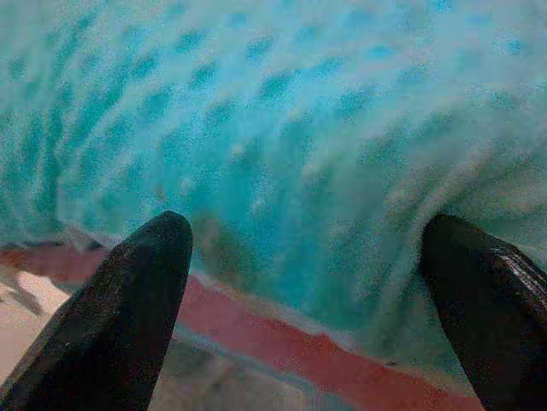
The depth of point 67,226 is 13.7 cm.
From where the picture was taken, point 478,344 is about 7.6 cm away.
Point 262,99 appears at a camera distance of 10.0 cm.
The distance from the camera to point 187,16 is 11.6 cm.
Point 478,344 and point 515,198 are 3.7 cm apart.
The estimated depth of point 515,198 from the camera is 8.6 cm.
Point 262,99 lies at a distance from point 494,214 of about 6.8 cm.
